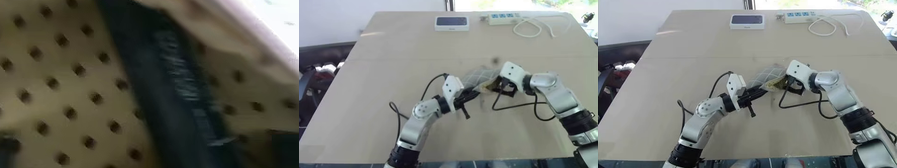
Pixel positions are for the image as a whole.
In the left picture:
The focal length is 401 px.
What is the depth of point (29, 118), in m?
0.108
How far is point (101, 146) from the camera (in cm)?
10.7
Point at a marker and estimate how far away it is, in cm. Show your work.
Pixel: (176, 121)
Edges: (143, 118), (209, 92)
Size in the image = sqrt((209 - 143)^2 + (118 - 92)^2) = 71 px
Physical size: about 1.7 cm
Distance = focal length * physical size / size in the image = 401 * 1.7 / 71 = 9.6 cm
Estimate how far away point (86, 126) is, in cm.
10.8
